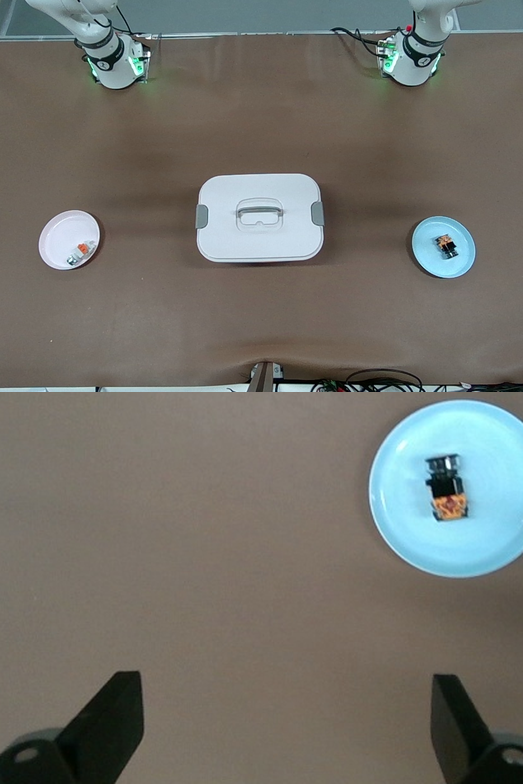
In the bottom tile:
**Still short of the plate @ [505, 460] after the jaws advance 20 centimetres straight ahead?**
yes

**Should you shift left or right to be lined up with the plate @ [505, 460]?**
Right, no doubt.

